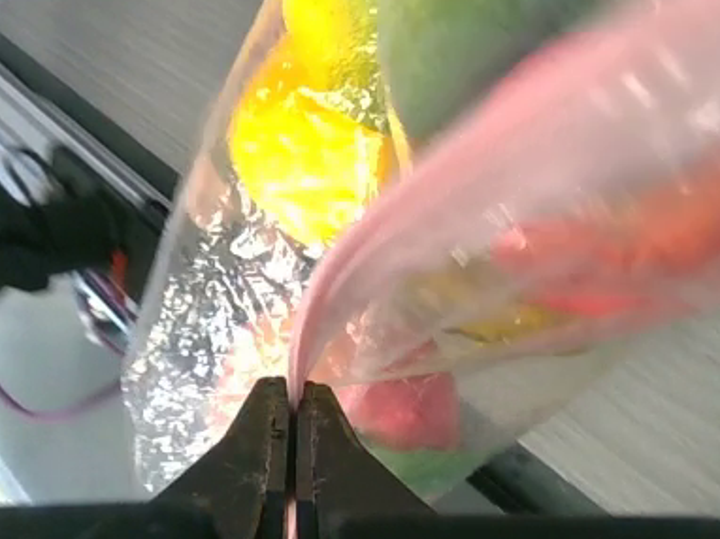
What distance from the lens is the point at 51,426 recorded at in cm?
75.8

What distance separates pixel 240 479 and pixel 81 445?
2.296 feet

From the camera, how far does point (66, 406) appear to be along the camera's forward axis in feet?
2.380

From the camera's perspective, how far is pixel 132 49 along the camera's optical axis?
0.541 metres

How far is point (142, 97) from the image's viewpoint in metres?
0.543

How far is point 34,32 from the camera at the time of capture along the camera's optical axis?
632mm

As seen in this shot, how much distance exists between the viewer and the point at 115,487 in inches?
26.90

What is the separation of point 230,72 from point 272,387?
37.7 cm

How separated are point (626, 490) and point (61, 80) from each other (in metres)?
0.536

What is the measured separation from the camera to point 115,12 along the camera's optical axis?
1.794 ft

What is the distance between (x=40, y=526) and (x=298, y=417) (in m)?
0.083

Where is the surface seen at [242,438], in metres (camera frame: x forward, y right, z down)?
(0.103, -0.017, 0.024)

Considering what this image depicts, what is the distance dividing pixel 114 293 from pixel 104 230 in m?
0.060

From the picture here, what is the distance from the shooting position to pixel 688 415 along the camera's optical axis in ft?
1.062

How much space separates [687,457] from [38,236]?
1.399 ft

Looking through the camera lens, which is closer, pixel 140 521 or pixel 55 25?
pixel 140 521

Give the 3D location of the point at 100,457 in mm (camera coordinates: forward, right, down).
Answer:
(692, -252, 182)

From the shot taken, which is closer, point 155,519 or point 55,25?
point 155,519

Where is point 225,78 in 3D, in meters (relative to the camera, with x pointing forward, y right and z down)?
(0.475, -0.087, -0.123)

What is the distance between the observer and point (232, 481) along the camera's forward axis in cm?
8.6
